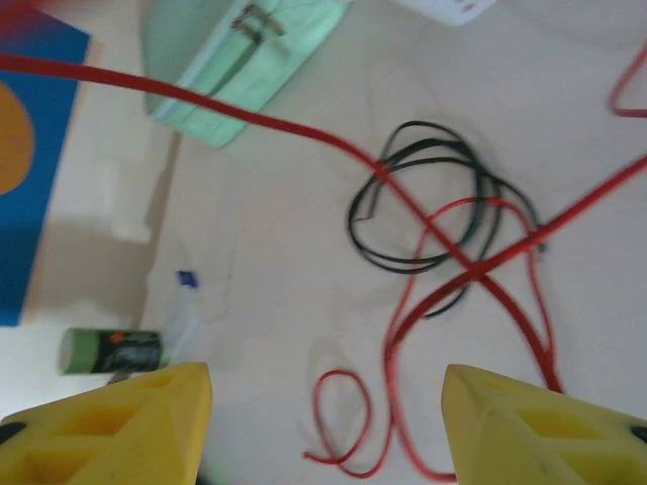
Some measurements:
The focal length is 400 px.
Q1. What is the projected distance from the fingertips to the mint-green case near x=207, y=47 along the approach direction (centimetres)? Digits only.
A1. 33.2

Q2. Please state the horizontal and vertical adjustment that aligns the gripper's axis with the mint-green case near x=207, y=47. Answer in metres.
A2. left: 0.109, up: 0.069

